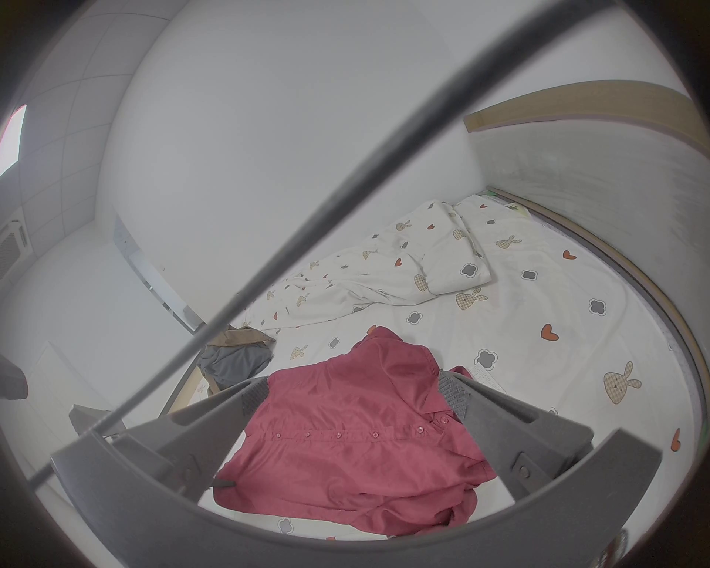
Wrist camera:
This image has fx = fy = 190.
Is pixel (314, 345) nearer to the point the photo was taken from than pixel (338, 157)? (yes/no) Yes
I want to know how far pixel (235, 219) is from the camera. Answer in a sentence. I'd estimate 1140 millimetres.
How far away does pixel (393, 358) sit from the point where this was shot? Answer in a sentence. It's about 376 millimetres away.
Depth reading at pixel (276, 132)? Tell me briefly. About 830 millimetres from the camera.
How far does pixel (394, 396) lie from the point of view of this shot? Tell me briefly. Approximately 360 millimetres.
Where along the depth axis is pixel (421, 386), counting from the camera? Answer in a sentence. Its depth is about 330 millimetres.
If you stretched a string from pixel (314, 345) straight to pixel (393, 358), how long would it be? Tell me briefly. 391 millimetres or so.
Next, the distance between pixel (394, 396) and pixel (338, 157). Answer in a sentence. That's roughly 1068 millimetres.
